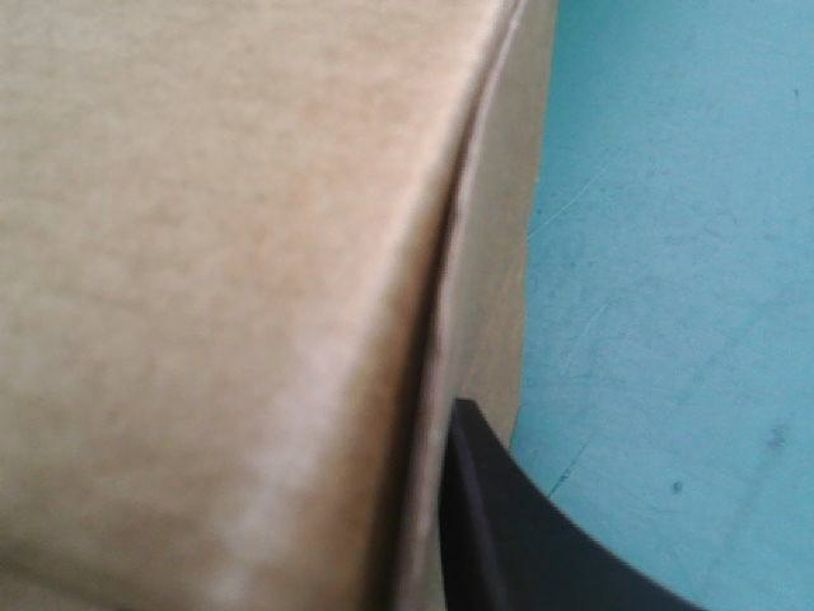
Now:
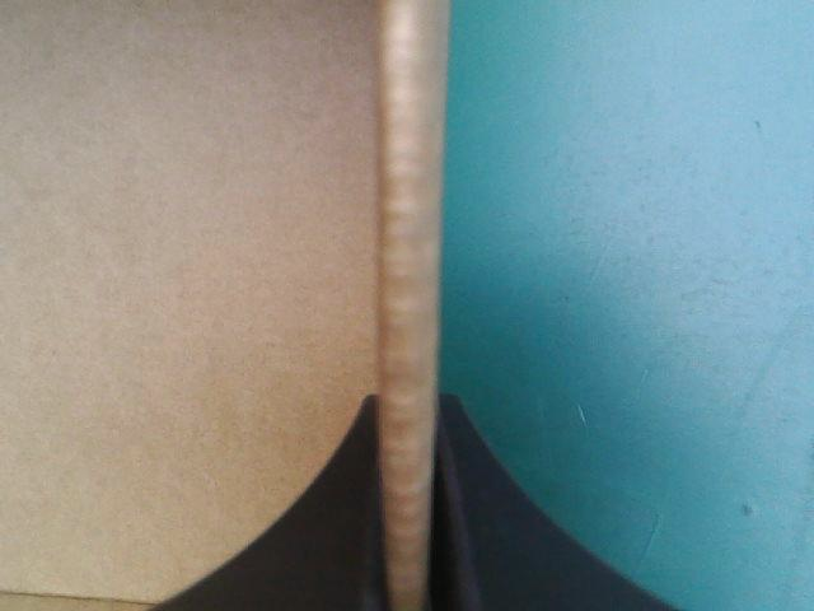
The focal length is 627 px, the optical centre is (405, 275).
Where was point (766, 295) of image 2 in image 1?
[761, 259]
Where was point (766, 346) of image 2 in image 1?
[747, 312]
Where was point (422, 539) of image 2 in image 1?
moved
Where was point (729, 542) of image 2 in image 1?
[646, 520]
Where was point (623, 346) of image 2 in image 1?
[587, 275]
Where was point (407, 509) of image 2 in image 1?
moved
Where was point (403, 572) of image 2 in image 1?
moved
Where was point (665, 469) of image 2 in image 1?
[595, 417]
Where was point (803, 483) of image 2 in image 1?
[751, 471]
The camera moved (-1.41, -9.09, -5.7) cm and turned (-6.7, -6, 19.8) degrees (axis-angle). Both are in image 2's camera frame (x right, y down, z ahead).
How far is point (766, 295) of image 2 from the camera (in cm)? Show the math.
Match in image 1: (761, 259)
Lens distortion: small
Corrected for the turn = (761, 259) rotated by (6.7, 6, -19.8) degrees = (819, 40)
Disparity in y = 40 − 295 = -255 px
Pixels from centre = 40 − 275 = -235 px
Depth = (focal length × move down − pixels from centre × move ahead) ÷ disparity = (627 × (-9.09) − (-235) × (-5.7)) ÷ (-255) = (-5699.43 − 1339.5) ÷ (-255) = -7038.93 ÷ (-255) = 27.6 cm
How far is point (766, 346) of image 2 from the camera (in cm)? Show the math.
Match in image 1: (747, 312)
Lens distortion: small
Corrected for the turn = (747, 312) rotated by (6.7, 6, -19.8) degrees = (820, 101)
Disparity in y = 101 − 346 = -245 px
Pixels from centre = 101 − 275 = -174 px
Depth = (focal length × move down − pixels from centre × move ahead) ÷ disparity = (627 × (-9.09) − (-174) × (-5.7)) ÷ (-245) = (-5699.43 − 991.8) ÷ (-245) = -6691.23 ÷ (-245) = 27.3 cm
